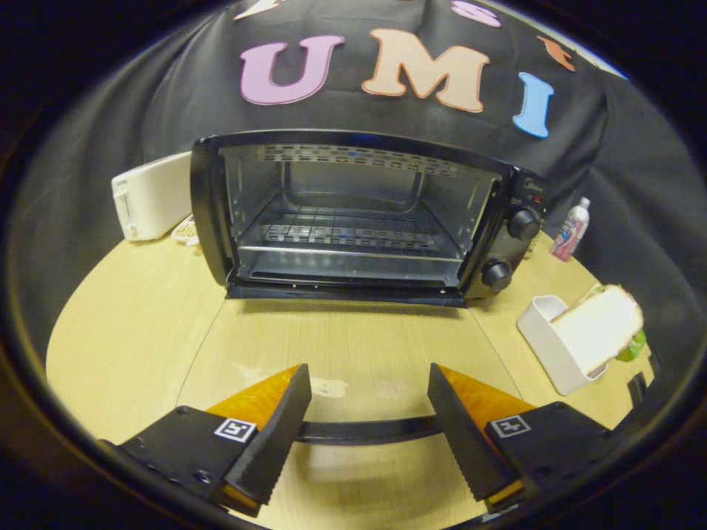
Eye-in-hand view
From the lens, the white holder near <546, 347> is about 19.5 cm away.
From the lens, the small bottle near <571, 229> is about 41.1 cm away.
From the lens, the spot at <238, 436> is about 5.6 cm away.
From the lens, the spot at <313, 344> is about 21.6 cm away.
